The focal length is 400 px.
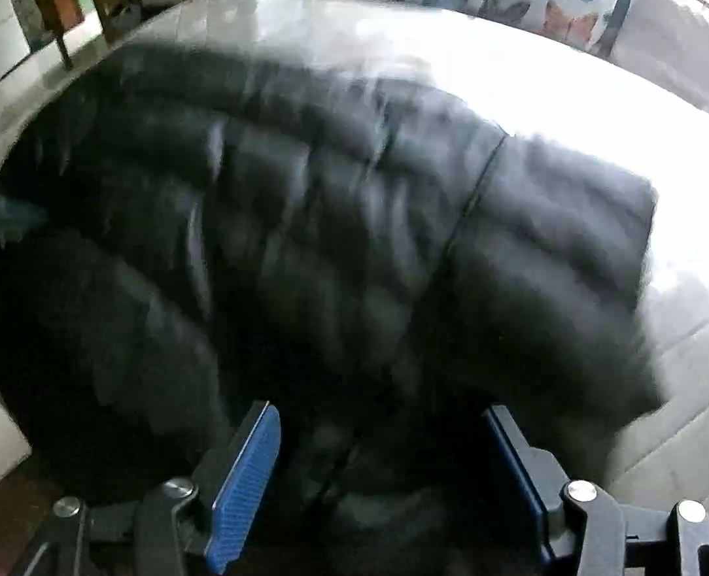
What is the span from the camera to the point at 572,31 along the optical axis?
116.2cm

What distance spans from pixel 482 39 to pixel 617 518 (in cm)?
56.0

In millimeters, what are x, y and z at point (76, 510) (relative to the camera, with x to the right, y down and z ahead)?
(-61, 47, 63)

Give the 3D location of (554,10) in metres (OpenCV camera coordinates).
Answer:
(0.745, -1.076, 1.142)

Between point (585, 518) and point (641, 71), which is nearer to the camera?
point (585, 518)

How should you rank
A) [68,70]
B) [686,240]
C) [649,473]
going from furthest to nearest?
[68,70] > [686,240] > [649,473]

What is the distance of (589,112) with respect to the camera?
1.191 feet

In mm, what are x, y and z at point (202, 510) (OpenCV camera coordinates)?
(-32, 45, 70)

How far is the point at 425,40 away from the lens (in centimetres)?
44.5

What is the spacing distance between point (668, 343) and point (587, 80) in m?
0.372

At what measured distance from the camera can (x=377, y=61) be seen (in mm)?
410

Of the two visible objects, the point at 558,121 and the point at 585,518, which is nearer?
the point at 585,518

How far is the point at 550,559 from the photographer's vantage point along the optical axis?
57mm

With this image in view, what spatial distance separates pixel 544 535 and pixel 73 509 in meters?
0.099

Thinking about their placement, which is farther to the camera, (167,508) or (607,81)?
(607,81)

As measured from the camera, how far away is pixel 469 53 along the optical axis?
426 mm

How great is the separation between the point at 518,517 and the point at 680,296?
0.262 metres

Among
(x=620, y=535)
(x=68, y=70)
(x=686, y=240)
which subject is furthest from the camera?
(x=68, y=70)

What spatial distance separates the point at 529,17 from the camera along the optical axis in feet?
3.973

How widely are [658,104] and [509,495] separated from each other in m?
0.569

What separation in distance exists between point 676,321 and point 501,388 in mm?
203

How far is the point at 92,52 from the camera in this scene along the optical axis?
225.0 centimetres

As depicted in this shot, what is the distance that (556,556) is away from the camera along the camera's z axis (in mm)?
57
